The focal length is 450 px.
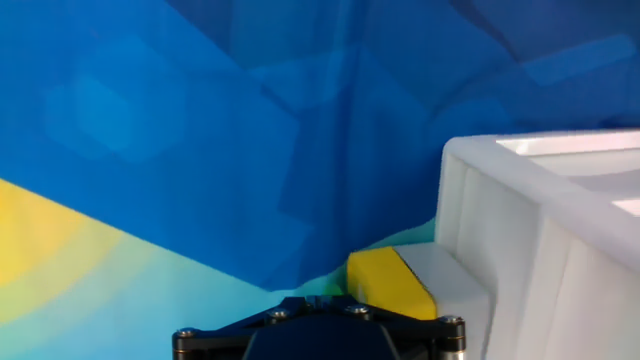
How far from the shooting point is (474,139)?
0.303m

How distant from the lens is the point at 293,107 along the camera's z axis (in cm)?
27.4

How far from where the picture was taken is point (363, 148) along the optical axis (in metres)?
0.295

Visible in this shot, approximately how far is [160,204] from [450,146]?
0.627 feet

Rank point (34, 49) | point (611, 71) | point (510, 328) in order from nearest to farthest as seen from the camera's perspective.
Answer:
point (34, 49)
point (510, 328)
point (611, 71)

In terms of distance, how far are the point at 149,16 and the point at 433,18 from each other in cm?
16.2

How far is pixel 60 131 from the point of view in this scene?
250mm

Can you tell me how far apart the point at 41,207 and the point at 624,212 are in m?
0.304

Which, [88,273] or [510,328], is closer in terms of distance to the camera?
[510,328]

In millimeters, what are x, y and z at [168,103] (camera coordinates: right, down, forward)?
(-88, -47, 257)

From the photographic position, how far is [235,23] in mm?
249

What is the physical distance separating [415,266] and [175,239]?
0.156 m

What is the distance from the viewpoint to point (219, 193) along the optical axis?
0.285 meters

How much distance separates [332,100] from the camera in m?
0.278

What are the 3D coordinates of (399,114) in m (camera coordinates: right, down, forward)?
(0.049, -0.047, 0.292)

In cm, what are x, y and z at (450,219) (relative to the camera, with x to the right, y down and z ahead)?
(8.9, 2.3, 31.7)

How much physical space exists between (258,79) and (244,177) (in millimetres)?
62

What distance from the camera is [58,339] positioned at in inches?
11.72

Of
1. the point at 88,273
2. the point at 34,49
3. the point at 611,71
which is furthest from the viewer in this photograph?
the point at 611,71

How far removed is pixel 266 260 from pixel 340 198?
6.7 cm

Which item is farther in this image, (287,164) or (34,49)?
(287,164)

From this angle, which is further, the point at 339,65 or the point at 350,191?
the point at 350,191

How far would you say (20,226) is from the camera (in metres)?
0.265
